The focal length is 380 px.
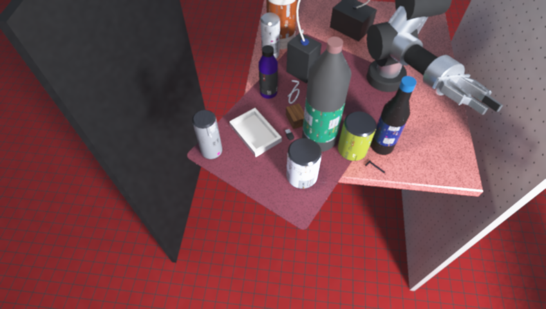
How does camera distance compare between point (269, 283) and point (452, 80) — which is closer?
point (452, 80)

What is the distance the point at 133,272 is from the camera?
1.649m

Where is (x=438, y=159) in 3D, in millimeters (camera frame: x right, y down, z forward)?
(414, 14, 939)

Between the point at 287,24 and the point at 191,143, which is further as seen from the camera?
the point at 191,143

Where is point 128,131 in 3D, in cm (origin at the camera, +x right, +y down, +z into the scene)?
(-41.6, -6.6, 108.1)

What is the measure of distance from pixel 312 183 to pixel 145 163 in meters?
0.612

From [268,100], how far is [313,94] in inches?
10.52

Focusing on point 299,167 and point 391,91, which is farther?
point 391,91

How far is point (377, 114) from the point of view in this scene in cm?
101.8

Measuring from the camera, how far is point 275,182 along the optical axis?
903mm

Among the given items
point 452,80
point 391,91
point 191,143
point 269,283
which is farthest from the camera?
point 191,143

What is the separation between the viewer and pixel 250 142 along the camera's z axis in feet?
3.162

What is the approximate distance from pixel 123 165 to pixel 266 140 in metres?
0.428

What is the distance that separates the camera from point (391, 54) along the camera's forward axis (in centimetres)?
87.1

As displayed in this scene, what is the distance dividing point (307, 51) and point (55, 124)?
5.622 ft

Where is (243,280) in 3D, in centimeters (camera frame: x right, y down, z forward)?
(-13.0, 54.5, 162.9)

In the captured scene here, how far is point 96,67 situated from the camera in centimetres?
88.7

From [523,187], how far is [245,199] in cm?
121.2

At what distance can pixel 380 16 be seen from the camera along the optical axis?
1249 millimetres

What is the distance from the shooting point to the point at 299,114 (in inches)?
38.39

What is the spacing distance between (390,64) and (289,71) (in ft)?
0.921

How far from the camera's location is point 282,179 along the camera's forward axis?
90.7cm

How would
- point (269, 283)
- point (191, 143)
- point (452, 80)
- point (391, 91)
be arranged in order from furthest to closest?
point (191, 143) > point (269, 283) > point (391, 91) > point (452, 80)
